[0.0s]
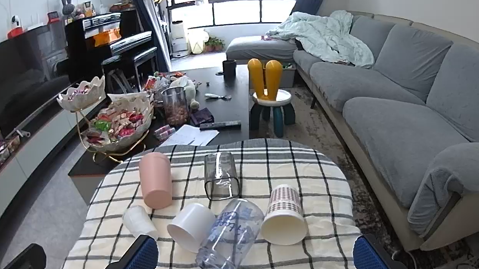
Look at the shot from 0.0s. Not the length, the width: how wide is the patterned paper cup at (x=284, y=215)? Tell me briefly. Roughly 6.5 centimetres.
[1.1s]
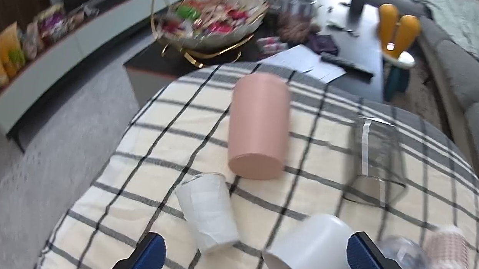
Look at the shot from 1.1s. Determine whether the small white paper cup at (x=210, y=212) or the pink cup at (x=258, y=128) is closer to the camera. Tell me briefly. Going with the small white paper cup.
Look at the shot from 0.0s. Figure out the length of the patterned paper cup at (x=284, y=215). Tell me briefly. Estimated 10.0 centimetres.
